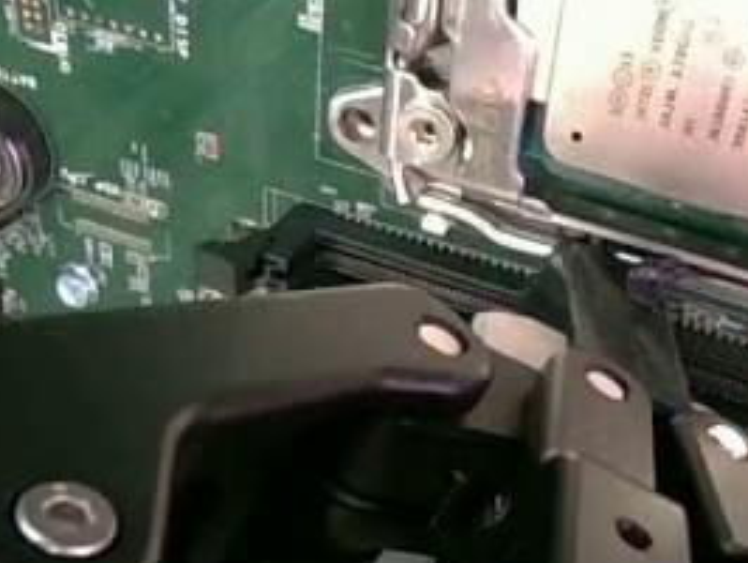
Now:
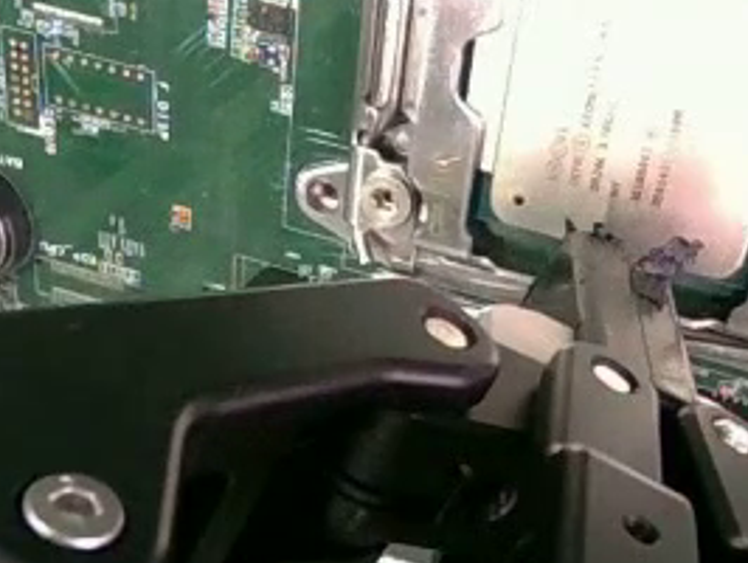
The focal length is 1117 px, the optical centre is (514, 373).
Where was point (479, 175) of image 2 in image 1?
[531, 106]
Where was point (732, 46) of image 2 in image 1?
out of view
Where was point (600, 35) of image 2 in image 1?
out of view
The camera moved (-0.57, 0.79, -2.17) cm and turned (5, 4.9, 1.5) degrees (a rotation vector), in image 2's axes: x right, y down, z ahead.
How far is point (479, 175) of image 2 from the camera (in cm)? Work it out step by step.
Match in image 1: (531, 106)
Lens distortion: small
Corrected for the turn = (531, 106) rotated by (-5, -4.9, -1.5) degrees = (430, 208)
Parallax in x = 430 - 479 = -49 px
Pixels from centre = 430 - 514 = -84 px
Depth = (focal length * move right - pixels from centre * move ahead) / parallax = (1117 * (-0.57) - (-84) * (-2.17)) / (-49) = (-636.69 - 182.28) / (-49) = -818.97 / (-49) = 16.7 cm
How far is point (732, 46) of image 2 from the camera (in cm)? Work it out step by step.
Match in image 1: out of view, so can't triangulate
Depth by eye: about 14.4 cm
